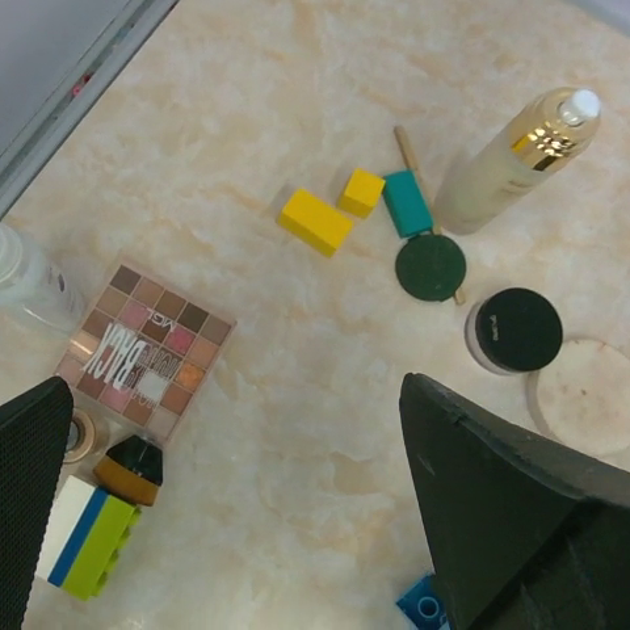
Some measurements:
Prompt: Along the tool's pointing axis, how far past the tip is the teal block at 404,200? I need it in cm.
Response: 27.2

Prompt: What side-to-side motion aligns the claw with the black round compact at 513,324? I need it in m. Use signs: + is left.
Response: -0.202

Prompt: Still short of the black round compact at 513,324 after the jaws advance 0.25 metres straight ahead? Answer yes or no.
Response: no

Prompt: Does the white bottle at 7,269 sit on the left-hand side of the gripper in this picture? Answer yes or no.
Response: yes

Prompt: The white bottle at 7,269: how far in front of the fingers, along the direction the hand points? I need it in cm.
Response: 11.6

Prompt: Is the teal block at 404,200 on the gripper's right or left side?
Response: right

